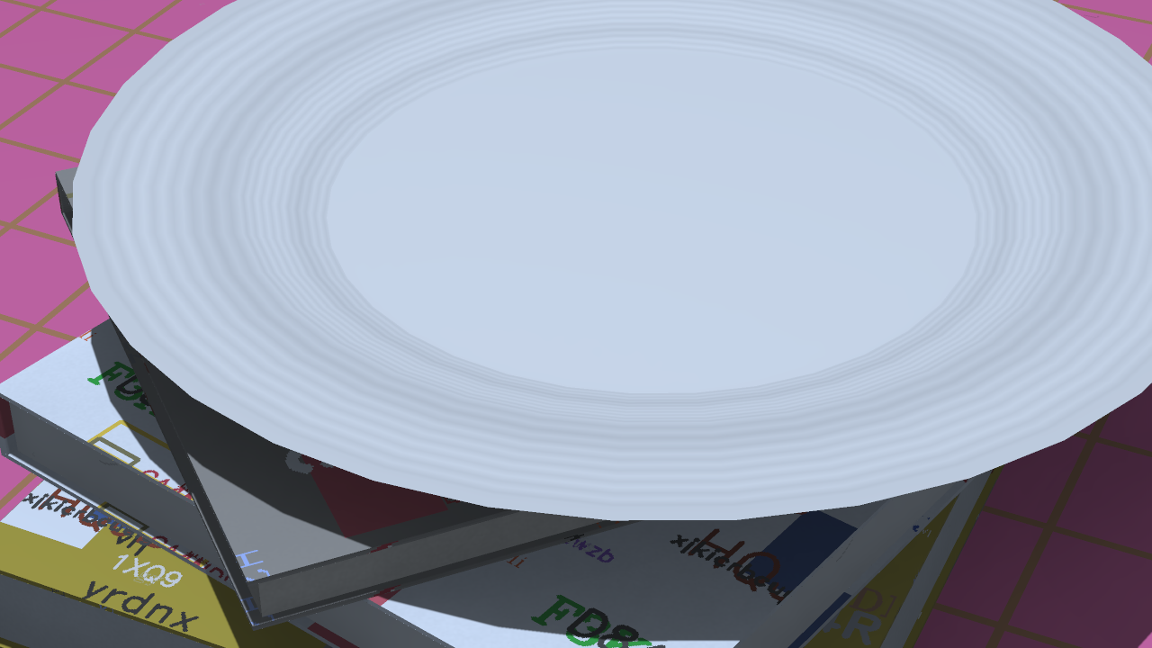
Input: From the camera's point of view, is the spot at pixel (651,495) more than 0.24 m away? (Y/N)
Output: Y
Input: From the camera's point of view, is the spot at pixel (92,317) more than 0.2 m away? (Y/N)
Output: Y
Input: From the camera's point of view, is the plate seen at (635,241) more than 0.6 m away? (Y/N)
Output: N
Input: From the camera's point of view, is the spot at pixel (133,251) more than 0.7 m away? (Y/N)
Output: N
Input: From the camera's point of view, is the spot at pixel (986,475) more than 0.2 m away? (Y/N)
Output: Y
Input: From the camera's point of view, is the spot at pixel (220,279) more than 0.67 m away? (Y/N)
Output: N
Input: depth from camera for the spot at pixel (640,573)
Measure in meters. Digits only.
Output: 0.363
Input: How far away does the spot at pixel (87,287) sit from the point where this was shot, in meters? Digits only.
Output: 0.497
